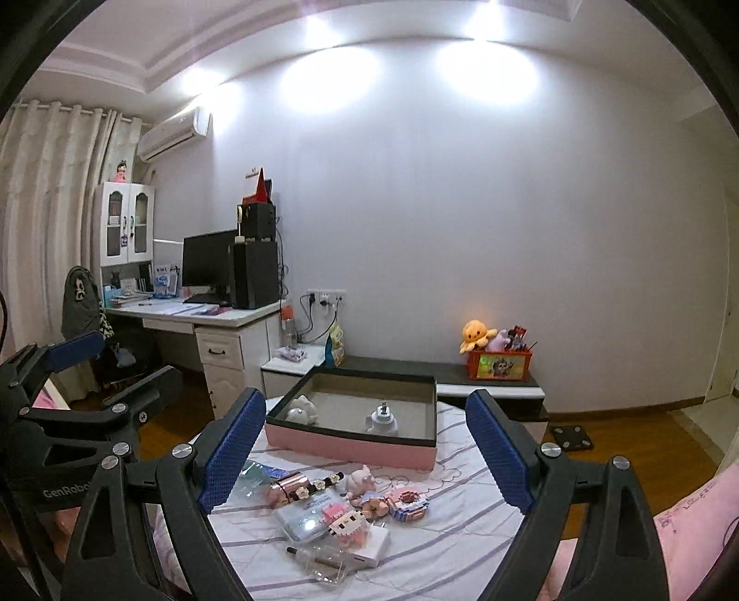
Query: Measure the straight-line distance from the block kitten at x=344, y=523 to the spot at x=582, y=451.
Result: 1.64 m.
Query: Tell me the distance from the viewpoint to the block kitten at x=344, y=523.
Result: 0.24 m.
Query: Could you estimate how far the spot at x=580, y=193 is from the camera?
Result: 1.18 m.
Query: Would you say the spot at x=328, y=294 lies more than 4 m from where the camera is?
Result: No.
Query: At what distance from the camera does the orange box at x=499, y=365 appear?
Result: 1.29 m.
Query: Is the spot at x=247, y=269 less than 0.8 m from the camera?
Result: No.
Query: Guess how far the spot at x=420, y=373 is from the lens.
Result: 1.44 m.
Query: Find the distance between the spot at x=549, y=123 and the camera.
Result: 1.13 m.
